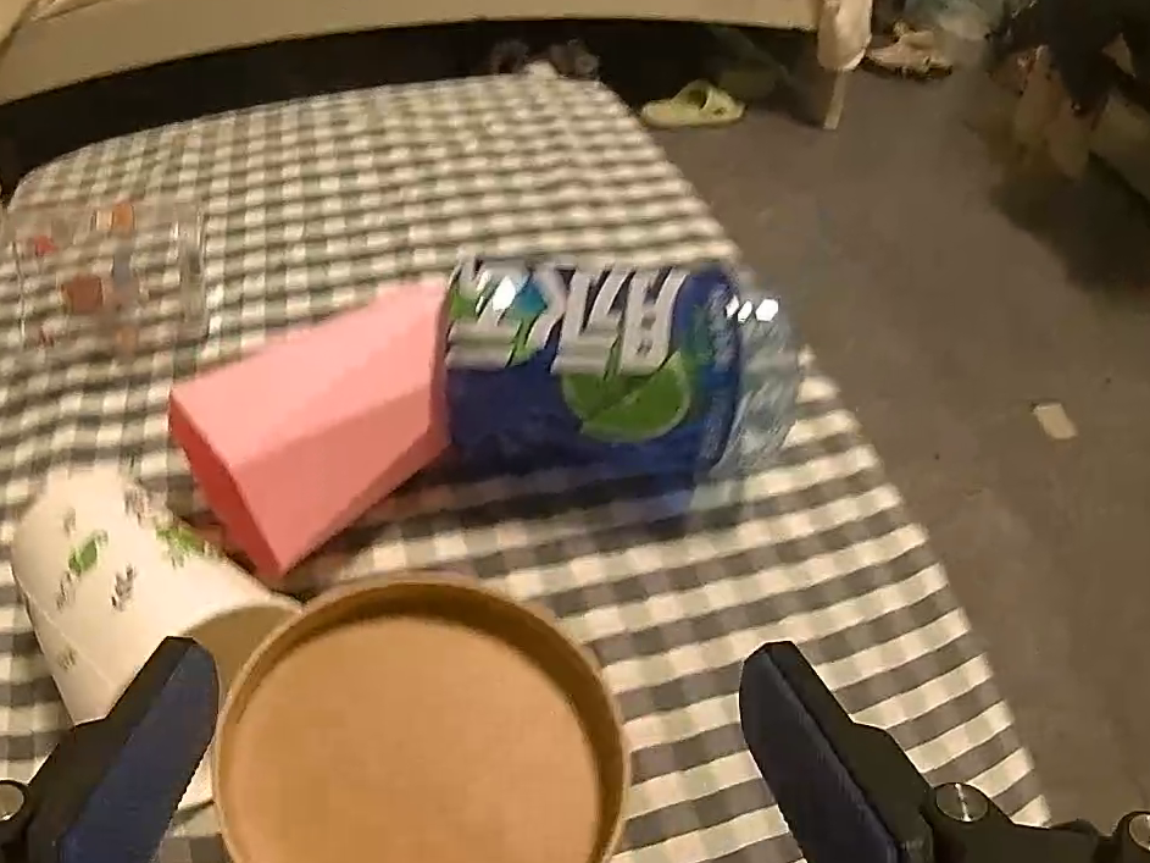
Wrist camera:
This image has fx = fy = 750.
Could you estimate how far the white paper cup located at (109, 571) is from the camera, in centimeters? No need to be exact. The range from the camera to the white paper cup located at (109, 571) is 17 cm.
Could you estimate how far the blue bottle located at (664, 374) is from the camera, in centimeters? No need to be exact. The range from the camera to the blue bottle located at (664, 374) is 22 cm.
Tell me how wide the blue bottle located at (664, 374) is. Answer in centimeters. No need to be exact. Width-wise, the blue bottle located at (664, 374) comes in at 7 cm.
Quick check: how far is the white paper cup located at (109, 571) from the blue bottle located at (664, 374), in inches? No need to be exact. From the white paper cup located at (109, 571) to the blue bottle located at (664, 374) it is 6 in.
